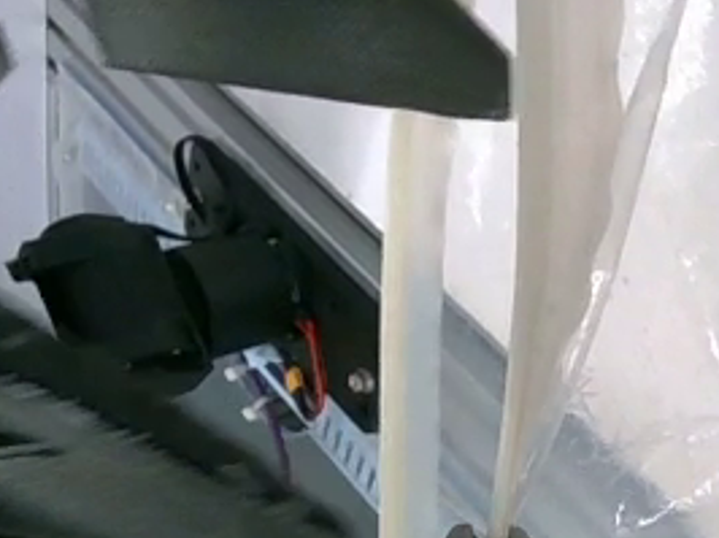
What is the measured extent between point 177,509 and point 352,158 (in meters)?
0.412

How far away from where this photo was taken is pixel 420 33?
0.182 meters

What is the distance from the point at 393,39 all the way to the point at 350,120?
0.337 metres

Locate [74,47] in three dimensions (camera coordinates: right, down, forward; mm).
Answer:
(-185, -144, 752)

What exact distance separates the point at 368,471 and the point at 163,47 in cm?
39.6

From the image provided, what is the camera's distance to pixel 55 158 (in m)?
0.835

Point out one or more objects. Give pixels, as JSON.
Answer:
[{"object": "zipper", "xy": [552, 82]}]

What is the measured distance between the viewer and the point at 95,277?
1.684 ft

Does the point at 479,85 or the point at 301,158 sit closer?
the point at 479,85

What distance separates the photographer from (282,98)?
22.19 inches

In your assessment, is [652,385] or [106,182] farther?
[106,182]

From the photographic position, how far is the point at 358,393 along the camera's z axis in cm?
55.2

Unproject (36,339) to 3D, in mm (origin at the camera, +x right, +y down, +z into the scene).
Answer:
(-32, 7, 111)

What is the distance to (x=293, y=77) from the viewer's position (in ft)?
0.640

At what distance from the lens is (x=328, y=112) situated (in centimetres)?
53.4

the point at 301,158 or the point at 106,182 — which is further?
the point at 106,182

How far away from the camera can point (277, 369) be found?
0.618 meters

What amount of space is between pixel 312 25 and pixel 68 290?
34.9cm
